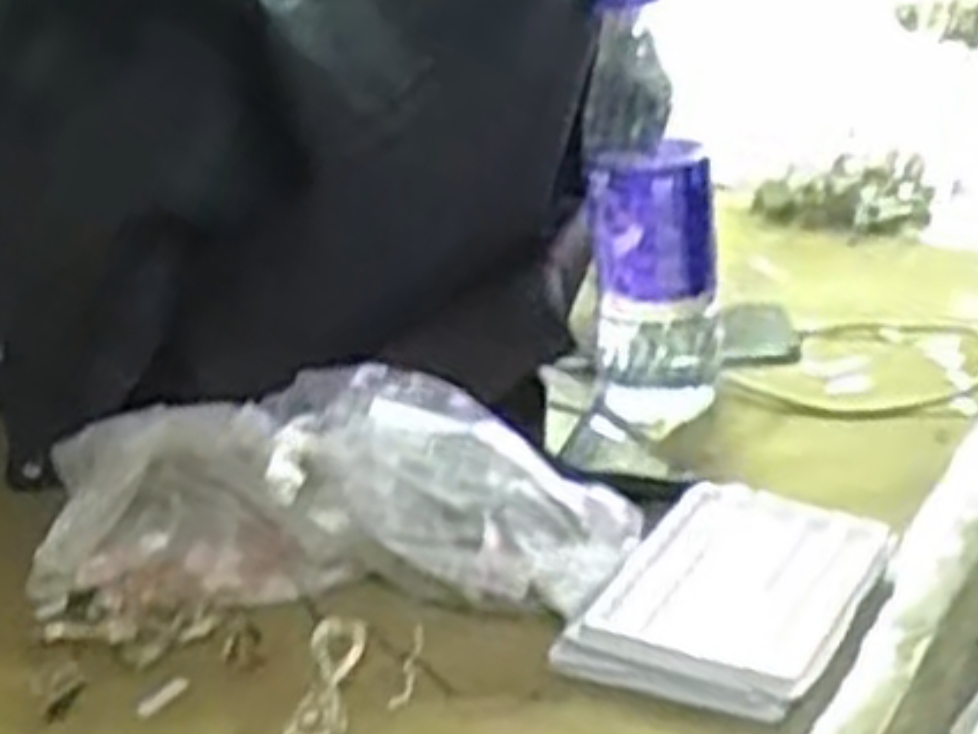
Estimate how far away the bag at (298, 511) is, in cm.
68.9
